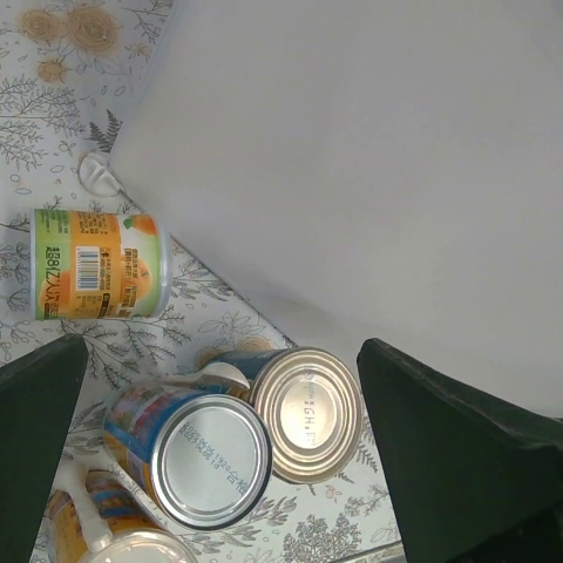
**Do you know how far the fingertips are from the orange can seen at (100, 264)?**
It measures 15.6 cm.

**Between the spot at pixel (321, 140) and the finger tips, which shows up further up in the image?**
The spot at pixel (321, 140) is further up in the image.

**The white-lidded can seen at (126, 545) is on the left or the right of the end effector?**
I'd say left.

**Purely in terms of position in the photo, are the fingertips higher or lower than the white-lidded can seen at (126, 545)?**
The fingertips are higher in the photo.

